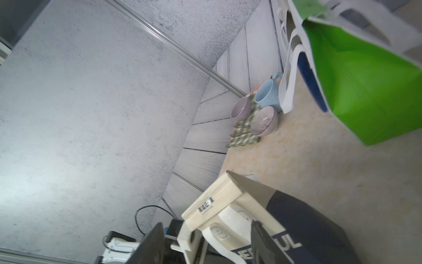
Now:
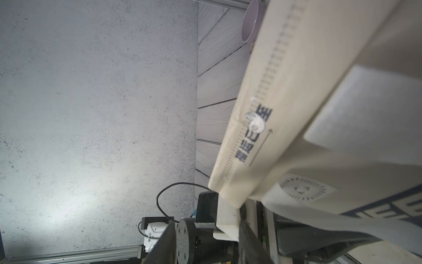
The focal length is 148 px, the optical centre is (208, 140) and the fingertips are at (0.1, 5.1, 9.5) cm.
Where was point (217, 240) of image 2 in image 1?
[172, 250]
